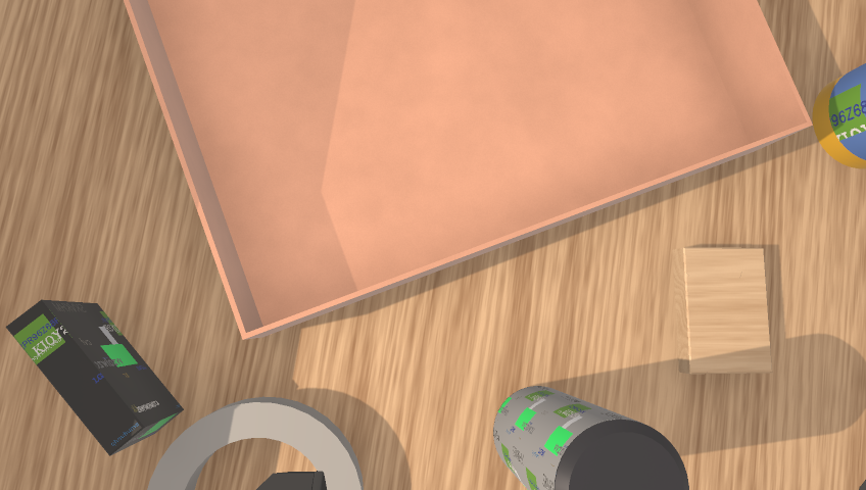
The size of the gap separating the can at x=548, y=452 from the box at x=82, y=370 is 17.6 cm.
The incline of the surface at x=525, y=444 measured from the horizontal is 90°.
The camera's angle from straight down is 9°.
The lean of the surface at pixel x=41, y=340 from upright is 90°.
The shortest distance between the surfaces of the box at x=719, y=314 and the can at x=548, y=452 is 6.9 cm.
